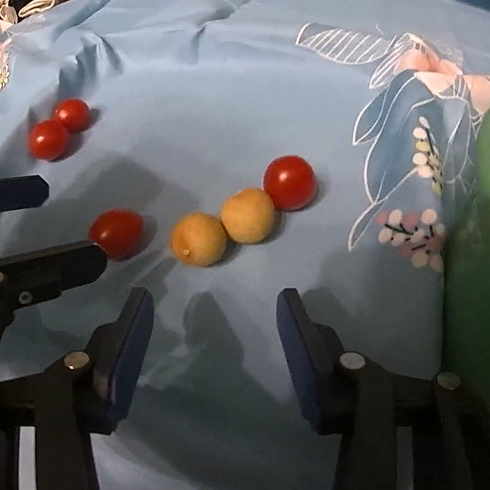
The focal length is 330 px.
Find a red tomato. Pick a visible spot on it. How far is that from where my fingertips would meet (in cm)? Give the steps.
Where the fingertips would meet: at (222, 305), depth ≈ 12.9 cm
Red tomato: at (288, 178), depth ≈ 15.7 cm
Ahead = object depth - fingertip depth = 15.7 - 12.9 = 2.8 cm
Right of the fingertips ≈ 3.2 cm
Down from the fingertips ≈ -5.3 cm
Distance = sqrt(ahead^2 + right^2 + down^2) = sqrt(2.8^2 + 3.2^2 + (-5.3)^2) = 6.8 cm
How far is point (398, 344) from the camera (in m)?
0.103
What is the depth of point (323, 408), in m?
0.065
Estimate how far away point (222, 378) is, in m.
0.127
